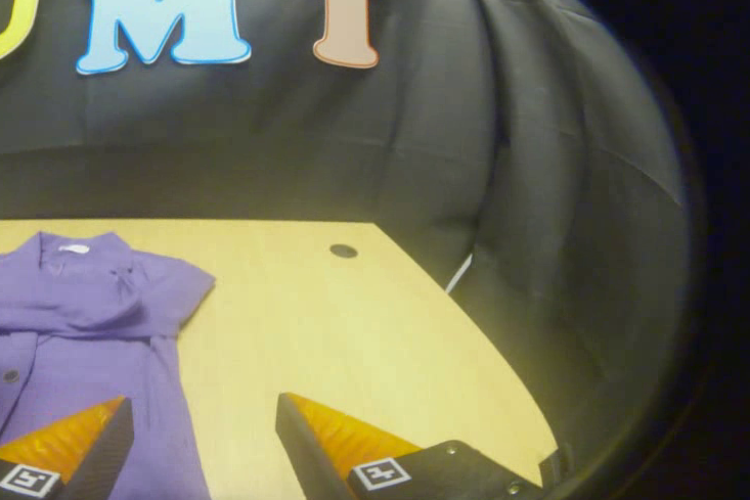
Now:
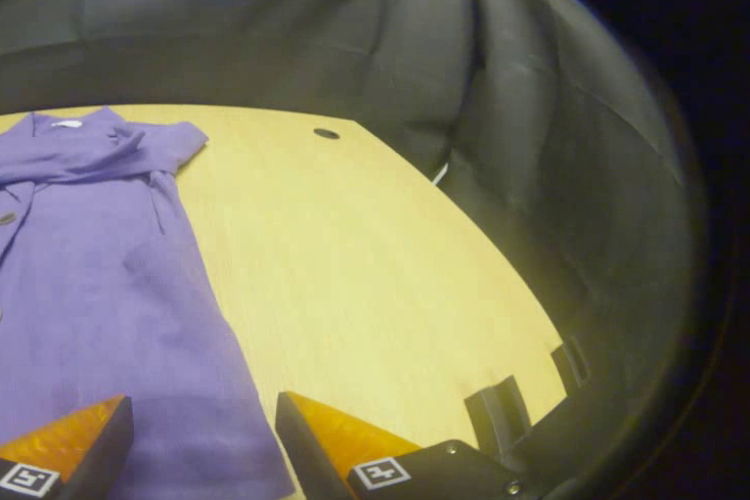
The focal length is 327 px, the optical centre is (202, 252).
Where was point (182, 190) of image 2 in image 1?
[182, 352]
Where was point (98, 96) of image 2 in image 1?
[108, 207]
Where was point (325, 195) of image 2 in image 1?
[335, 347]
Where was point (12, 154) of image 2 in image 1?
[17, 297]
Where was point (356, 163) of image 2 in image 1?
[371, 289]
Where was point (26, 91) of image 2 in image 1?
[35, 194]
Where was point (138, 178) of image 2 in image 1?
[139, 341]
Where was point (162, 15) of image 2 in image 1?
[168, 119]
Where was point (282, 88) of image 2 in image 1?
[298, 194]
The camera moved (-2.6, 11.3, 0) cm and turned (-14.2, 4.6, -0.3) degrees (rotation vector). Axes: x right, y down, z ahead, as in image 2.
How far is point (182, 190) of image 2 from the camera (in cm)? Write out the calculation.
Match in image 1: (182, 352)
Lens distortion: too large to triangulate
Depth ≈ 35.8 cm
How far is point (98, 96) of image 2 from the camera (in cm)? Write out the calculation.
Match in image 1: (108, 207)
Lens distortion: too large to triangulate
Depth ≈ 63.0 cm
